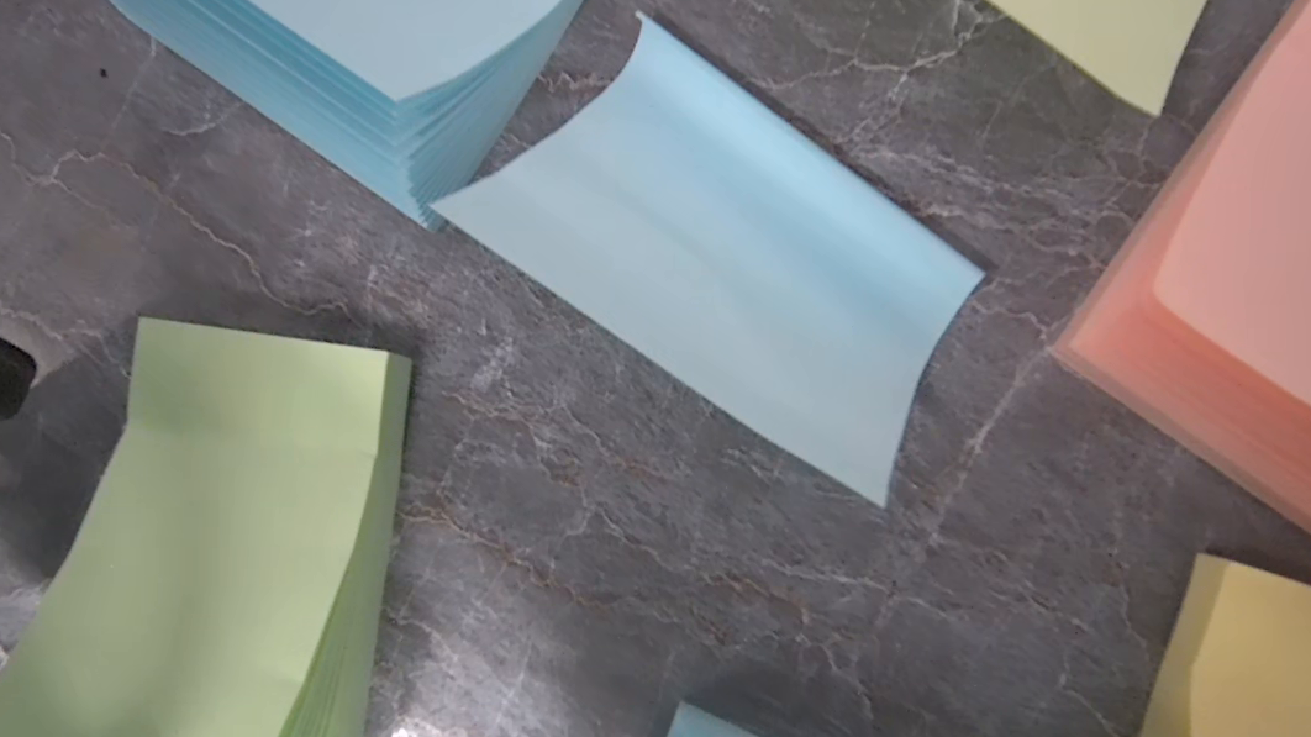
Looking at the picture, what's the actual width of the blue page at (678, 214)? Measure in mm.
47 millimetres.
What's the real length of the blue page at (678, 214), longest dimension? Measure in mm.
80 millimetres.
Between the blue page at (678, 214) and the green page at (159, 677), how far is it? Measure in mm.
124 millimetres.
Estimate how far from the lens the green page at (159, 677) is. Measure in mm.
152 millimetres.
